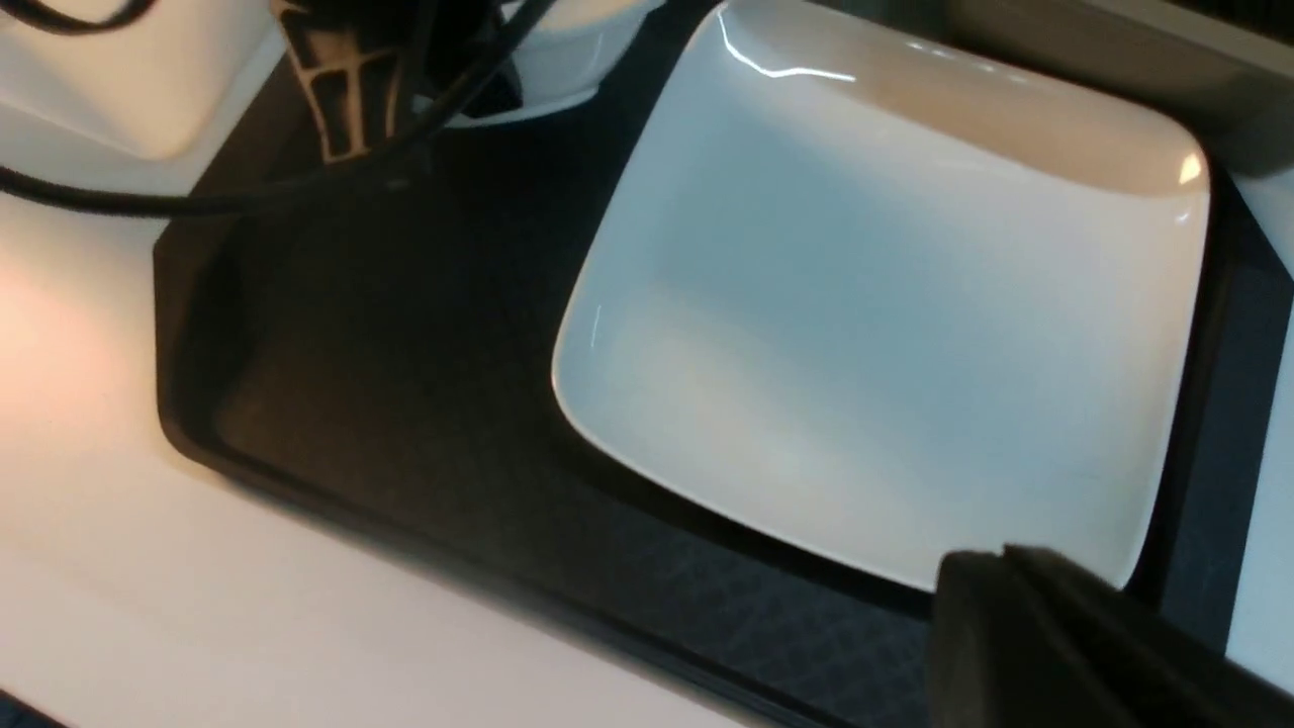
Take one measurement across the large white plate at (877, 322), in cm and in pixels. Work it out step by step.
True span ≈ 24.9 cm
Edge pixels: (606, 216), (1175, 392)
Apparent span = √((1175 - 606)² + (392 - 216)²) = 596 px
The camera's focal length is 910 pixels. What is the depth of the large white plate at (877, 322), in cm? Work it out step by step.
Depth = focal length × true span / apparent span = 910 × 24.9 / 596 = 38.0 cm
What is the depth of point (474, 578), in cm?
35.9
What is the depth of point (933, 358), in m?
0.386
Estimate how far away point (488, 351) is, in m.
0.390
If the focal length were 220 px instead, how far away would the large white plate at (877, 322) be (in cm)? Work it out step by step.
Depth = focal length × true span / apparent span = 220 × 24.9 / 596 = 9.2 cm
